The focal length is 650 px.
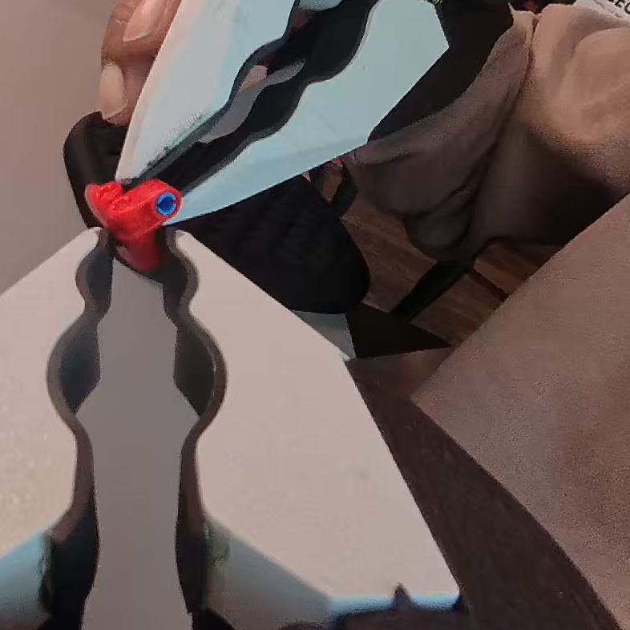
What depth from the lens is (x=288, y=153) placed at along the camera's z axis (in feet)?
0.519

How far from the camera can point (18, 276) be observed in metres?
0.239

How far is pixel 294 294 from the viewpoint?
0.342 metres

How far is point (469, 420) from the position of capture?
28.2cm

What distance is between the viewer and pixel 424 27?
188 millimetres
